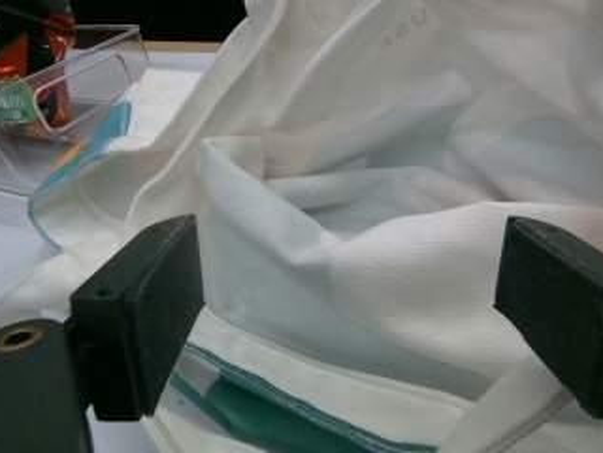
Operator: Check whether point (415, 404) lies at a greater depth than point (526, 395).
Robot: Yes
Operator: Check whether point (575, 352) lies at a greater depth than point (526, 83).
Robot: No
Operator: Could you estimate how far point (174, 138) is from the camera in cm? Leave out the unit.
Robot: 20.4
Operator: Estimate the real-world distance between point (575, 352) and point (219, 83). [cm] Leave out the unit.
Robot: 18.9
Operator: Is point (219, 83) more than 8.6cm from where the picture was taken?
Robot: Yes
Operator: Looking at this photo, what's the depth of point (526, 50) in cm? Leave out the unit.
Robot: 19.2
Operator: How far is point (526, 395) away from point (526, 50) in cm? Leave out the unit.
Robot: 17.5
